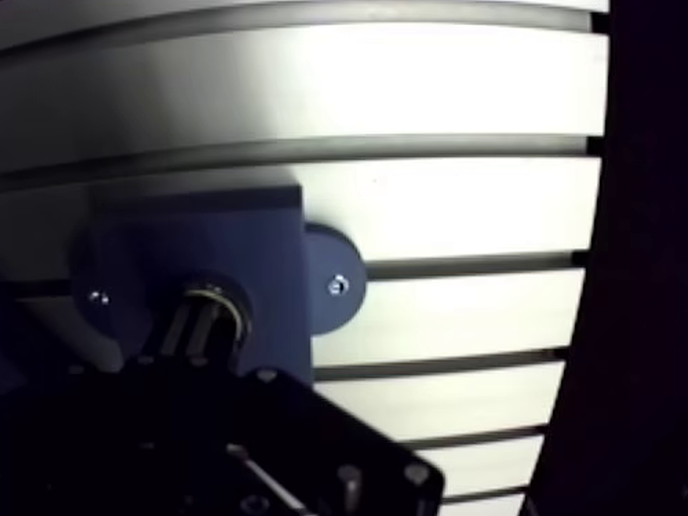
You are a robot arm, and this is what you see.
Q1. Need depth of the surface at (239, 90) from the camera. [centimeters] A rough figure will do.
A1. 18 cm from the camera.

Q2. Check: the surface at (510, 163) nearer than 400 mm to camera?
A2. Yep

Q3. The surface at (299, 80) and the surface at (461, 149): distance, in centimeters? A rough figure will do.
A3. Approximately 7 cm.

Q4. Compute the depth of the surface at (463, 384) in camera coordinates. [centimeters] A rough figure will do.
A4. Looks like 24 cm.

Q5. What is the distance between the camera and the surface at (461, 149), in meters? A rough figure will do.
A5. Somewhere near 0.20 m.

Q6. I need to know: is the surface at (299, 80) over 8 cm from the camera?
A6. Yep

